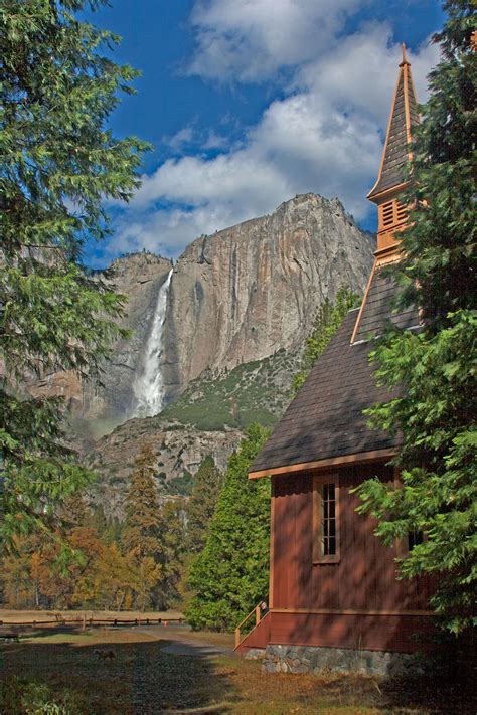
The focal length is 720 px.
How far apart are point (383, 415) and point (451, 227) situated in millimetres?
2410

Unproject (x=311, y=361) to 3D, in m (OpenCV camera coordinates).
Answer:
(3.00, 0.17, 29.45)

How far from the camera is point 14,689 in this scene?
836cm

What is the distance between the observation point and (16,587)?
63.5 meters

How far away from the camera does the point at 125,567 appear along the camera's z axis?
180 ft

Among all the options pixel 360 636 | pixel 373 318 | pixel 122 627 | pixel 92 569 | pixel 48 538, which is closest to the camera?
pixel 48 538

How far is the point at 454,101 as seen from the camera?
9.07 meters

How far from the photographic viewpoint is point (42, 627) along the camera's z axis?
119 ft

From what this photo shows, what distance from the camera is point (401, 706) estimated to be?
10578mm

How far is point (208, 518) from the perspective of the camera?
6700 centimetres

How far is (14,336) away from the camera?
8656 millimetres

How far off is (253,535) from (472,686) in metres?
18.6

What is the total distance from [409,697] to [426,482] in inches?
198

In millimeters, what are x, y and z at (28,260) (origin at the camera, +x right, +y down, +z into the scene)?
(-2628, -1210, 8969)

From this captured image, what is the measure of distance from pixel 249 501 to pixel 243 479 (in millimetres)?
975

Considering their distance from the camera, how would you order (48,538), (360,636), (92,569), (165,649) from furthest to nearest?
(92,569), (165,649), (360,636), (48,538)

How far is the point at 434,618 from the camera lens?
8758 millimetres

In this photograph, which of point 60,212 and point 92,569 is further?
point 92,569

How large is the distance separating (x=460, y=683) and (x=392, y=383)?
5198 mm

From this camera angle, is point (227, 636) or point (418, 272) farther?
point (227, 636)

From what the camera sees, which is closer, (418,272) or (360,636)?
(418,272)

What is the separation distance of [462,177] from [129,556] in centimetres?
5206

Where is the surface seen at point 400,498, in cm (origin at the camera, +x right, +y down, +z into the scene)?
(189, 165, 838)
